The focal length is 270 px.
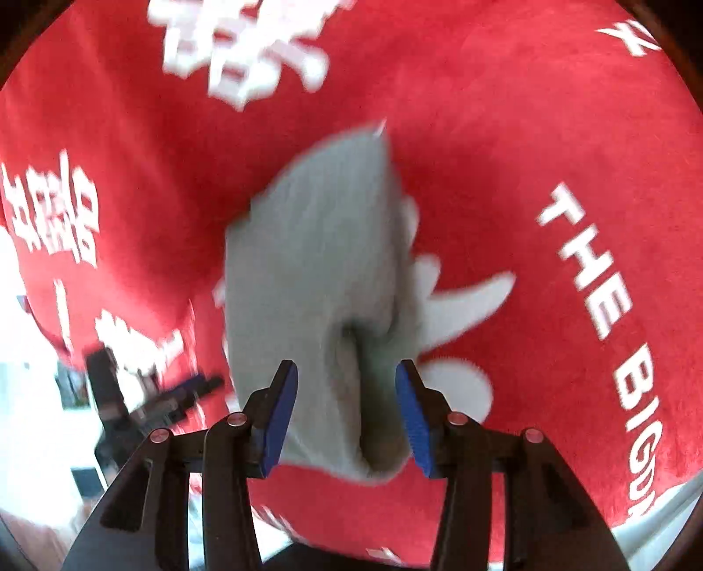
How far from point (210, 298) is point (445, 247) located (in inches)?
15.12

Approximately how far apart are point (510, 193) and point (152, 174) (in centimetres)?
30.3

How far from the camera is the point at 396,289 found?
17.5 cm

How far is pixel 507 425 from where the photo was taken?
12.2 cm

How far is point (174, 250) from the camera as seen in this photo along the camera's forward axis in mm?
307

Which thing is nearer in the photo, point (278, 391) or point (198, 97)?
point (278, 391)

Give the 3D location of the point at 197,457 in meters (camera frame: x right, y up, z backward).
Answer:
(-0.046, -0.049, -0.065)

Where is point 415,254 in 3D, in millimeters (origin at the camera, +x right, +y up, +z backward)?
(46, 30, -171)

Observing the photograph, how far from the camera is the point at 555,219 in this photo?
0.115 metres

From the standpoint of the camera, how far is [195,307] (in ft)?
1.502

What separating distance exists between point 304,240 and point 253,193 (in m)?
0.104

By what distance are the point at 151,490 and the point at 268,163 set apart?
0.916 feet

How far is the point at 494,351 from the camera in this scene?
0.440 feet

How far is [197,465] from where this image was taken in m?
0.065

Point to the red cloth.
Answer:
(549, 131)

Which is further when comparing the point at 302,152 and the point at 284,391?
the point at 302,152

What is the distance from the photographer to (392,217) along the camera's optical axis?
0.180m

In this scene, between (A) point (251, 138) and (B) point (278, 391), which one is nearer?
(B) point (278, 391)
